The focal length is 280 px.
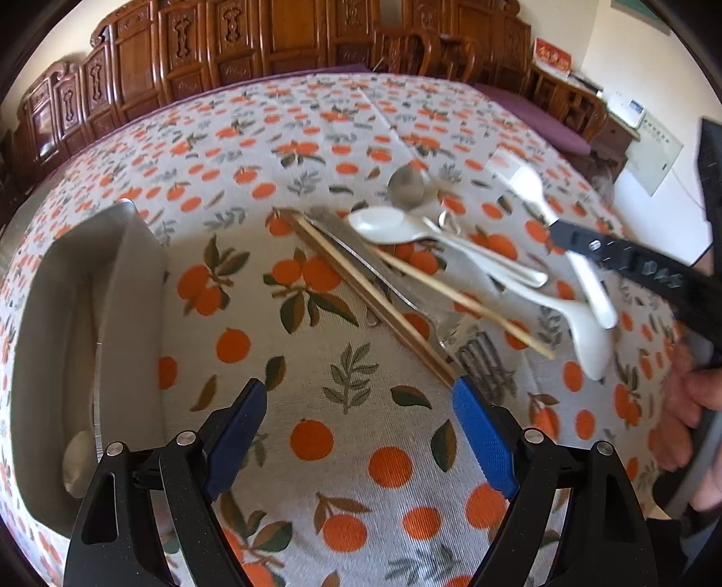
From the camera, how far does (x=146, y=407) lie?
0.105 metres

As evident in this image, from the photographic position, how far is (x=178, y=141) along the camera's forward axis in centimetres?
27.3

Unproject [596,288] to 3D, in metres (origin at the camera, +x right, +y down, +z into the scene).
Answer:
(0.149, -0.012, 0.128)

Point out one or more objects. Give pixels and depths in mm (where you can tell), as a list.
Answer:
- metal tray [131, 289]: 114 mm
- metal fork [478, 357]: 147 mm
- bench [293, 38]

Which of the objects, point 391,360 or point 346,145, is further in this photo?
point 346,145

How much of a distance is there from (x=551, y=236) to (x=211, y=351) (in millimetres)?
226

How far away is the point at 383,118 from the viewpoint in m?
0.295

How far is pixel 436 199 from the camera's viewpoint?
0.214 meters

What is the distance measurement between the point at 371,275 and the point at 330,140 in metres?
0.185

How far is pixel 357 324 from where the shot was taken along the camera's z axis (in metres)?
0.154

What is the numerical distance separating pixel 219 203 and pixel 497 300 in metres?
0.227

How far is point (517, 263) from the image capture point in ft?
0.607

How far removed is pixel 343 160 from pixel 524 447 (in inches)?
10.09

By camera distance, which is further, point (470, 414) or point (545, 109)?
point (545, 109)

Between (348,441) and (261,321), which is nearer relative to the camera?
(348,441)

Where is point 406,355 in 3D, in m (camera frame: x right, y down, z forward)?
(0.025, 0.026, 0.146)

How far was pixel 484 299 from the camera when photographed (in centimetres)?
16.7

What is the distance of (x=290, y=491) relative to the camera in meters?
0.108
